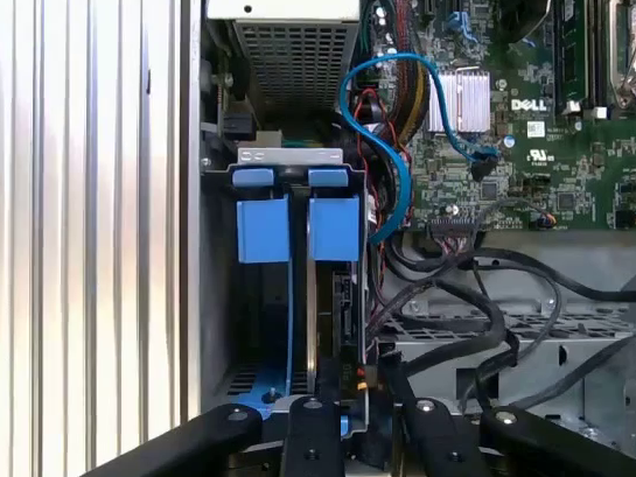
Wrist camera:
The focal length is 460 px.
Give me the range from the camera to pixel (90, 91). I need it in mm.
About 344 mm
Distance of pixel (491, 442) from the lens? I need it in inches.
About 4 in
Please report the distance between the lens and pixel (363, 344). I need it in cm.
About 20 cm
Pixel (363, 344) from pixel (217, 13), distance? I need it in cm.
About 15 cm
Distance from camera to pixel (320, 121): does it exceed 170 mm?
Yes
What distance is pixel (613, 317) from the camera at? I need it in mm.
About 315 mm
